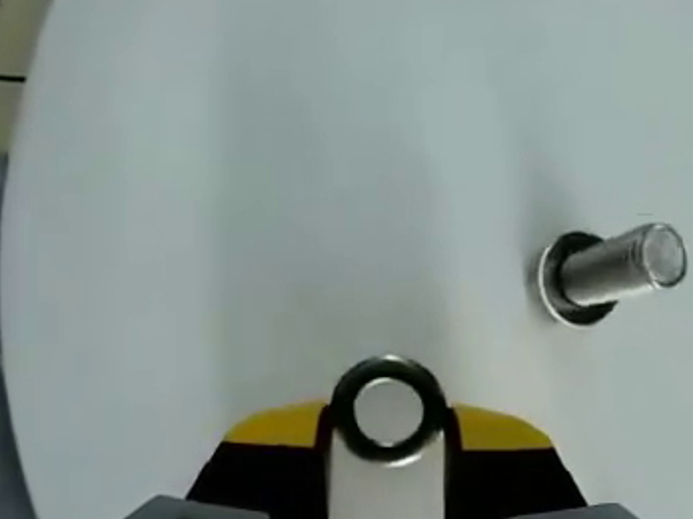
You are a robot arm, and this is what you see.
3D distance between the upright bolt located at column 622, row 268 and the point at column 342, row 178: 4.2 inches.
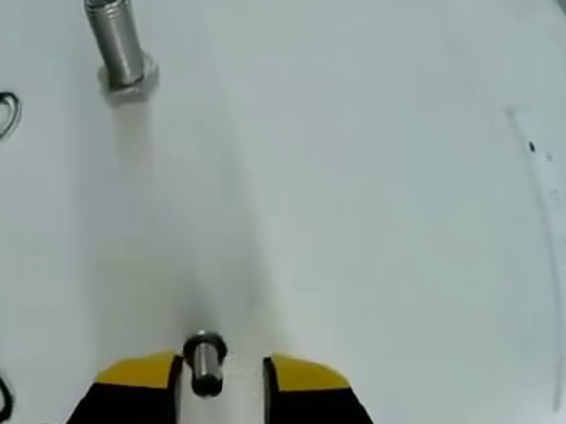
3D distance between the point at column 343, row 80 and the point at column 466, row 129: 4.1 inches.
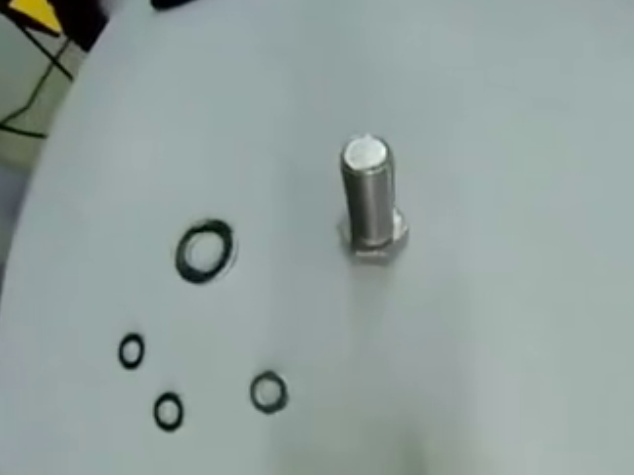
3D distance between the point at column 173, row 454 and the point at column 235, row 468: 1.3 inches.
